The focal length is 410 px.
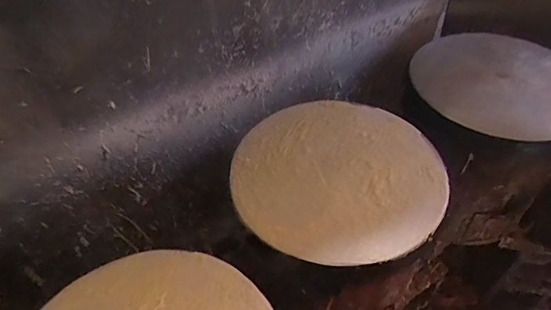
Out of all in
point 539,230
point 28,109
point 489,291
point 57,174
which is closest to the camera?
point 28,109

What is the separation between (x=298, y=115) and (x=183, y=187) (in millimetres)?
382

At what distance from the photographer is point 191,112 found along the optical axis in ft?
2.995

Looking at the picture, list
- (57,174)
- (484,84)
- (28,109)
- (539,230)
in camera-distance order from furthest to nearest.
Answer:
(539,230), (484,84), (57,174), (28,109)

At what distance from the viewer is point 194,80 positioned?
86.2 cm

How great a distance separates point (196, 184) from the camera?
42.24 inches

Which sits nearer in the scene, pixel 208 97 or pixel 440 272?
pixel 208 97

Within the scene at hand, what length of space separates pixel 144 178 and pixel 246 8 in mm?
457

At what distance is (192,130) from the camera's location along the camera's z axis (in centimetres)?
94.7

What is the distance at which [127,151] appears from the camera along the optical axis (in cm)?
88.5

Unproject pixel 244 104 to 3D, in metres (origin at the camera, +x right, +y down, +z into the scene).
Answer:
(-0.075, -0.122, 0.987)

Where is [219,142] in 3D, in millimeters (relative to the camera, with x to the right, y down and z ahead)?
(-140, -30, 1021)

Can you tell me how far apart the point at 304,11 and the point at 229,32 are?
0.635 ft

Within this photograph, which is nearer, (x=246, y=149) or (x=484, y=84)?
(x=246, y=149)

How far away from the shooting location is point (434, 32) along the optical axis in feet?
4.280

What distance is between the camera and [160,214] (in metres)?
1.067

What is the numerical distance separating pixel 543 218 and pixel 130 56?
112.3cm

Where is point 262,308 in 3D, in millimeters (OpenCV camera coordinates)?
(-18, 217, 570)

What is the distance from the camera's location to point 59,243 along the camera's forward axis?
94.7 centimetres

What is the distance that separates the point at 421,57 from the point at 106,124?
2.330ft

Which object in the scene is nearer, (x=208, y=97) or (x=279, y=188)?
(x=279, y=188)

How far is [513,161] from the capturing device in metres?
0.856

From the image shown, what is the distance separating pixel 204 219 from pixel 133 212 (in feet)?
0.748
